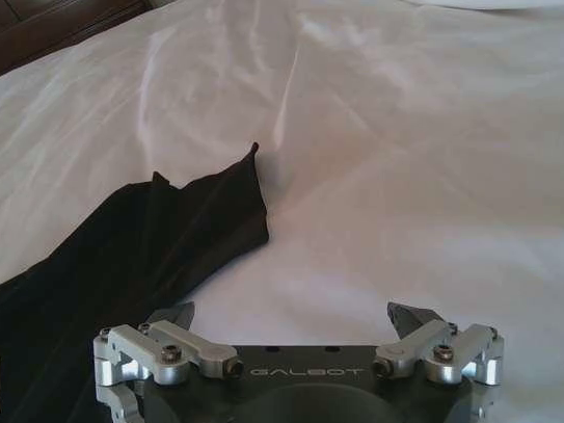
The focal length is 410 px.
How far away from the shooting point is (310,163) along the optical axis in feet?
1.24

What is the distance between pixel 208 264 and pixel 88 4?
2.81 m

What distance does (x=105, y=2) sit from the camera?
252.9 centimetres

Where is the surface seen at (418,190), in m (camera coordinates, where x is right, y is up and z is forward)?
(0.100, 0.015, 0.300)

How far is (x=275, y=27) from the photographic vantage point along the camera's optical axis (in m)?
0.69

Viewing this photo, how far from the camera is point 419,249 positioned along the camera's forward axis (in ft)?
0.86

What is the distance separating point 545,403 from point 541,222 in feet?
0.35

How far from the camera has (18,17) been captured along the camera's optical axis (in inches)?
96.39

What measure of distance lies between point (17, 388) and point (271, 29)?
0.61m

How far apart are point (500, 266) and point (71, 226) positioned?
0.42 meters

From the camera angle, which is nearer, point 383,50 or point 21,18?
point 383,50

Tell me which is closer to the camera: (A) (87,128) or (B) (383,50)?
(B) (383,50)

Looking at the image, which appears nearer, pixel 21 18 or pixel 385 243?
pixel 385 243

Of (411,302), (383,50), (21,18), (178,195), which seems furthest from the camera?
(21,18)

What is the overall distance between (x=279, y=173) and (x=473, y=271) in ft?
0.65

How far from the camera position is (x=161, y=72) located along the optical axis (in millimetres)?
703

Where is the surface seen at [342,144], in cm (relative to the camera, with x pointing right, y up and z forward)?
(5.6, 6.2, 38.1)

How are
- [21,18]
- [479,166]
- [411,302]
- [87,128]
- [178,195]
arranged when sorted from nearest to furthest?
[411,302] → [479,166] → [178,195] → [87,128] → [21,18]

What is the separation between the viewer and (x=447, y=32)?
0.46m

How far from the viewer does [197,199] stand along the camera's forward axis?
39.4 cm

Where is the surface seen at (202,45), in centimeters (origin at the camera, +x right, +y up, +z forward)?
(-14.3, 29.7, 72.5)

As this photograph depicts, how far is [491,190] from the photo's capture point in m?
0.28

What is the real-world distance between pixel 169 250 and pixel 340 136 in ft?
0.63
